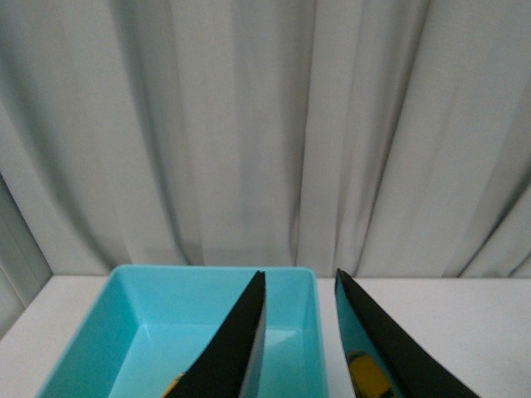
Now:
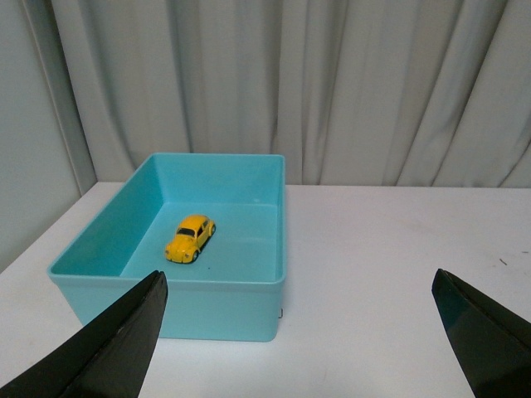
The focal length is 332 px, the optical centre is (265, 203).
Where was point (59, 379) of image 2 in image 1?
on the gripper
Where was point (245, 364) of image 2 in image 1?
out of view
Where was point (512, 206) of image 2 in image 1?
out of view
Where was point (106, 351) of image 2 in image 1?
on the gripper
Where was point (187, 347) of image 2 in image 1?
out of view
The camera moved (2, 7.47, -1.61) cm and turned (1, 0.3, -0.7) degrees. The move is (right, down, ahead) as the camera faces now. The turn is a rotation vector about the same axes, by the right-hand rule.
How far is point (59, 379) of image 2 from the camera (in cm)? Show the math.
In image 1: it moves with the camera, so can't triangulate
Estimated depth ≈ 6.0 cm
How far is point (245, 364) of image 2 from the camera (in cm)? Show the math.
In image 1: out of view, so can't triangulate
Estimated depth ≈ 35.4 cm
